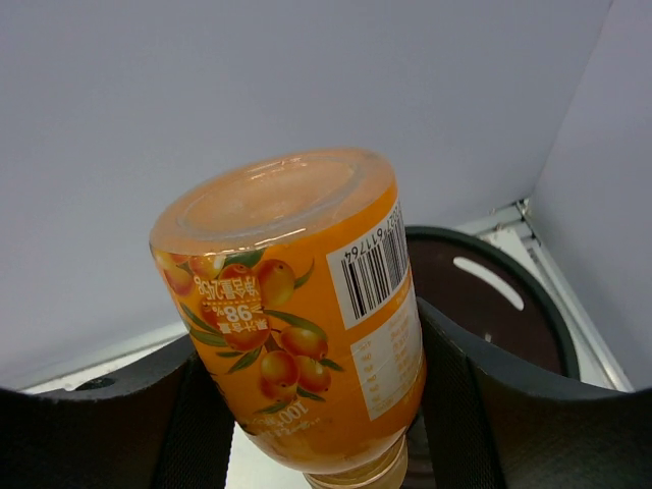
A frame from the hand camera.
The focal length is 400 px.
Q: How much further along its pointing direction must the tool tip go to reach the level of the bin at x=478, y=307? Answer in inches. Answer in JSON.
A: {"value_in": 3.8}
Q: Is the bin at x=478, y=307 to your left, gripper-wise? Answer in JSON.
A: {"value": false}
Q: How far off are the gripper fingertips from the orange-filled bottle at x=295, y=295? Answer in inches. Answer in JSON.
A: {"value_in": 3.0}
